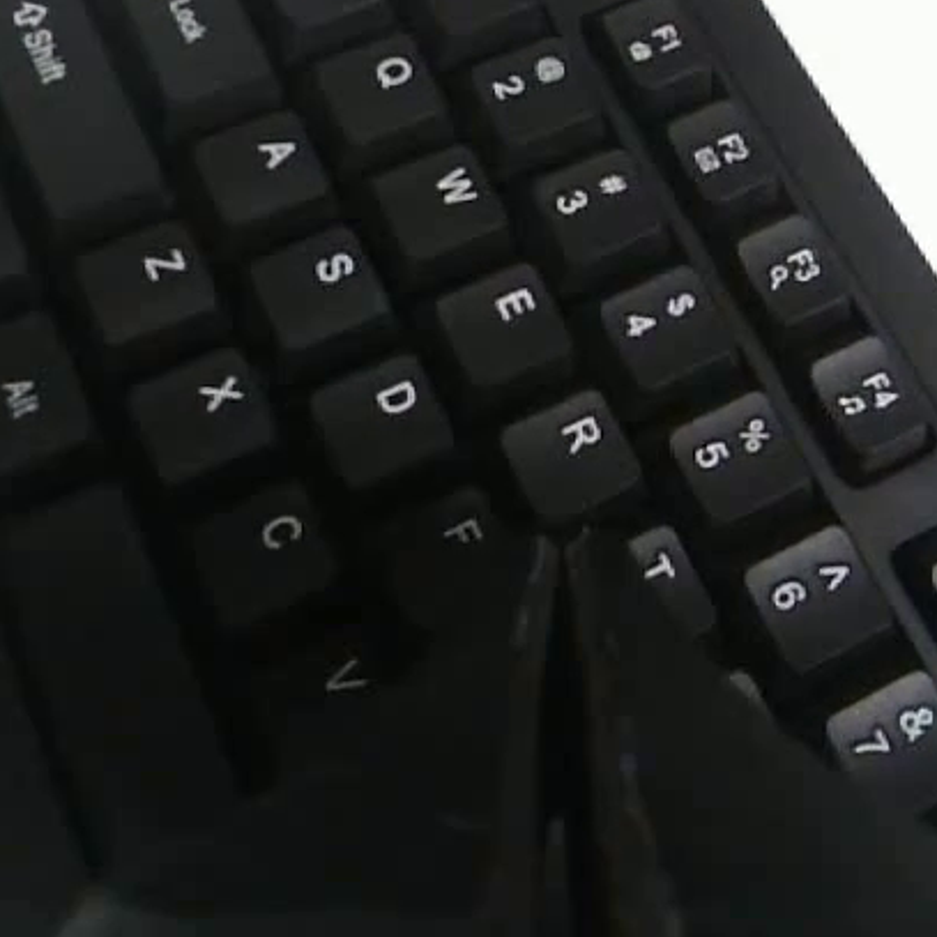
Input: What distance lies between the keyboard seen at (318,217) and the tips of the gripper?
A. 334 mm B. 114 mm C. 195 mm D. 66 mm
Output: D.
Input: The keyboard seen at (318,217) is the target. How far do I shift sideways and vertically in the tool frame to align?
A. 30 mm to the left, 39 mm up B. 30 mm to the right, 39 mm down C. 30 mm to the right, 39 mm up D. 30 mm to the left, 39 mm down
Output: A.
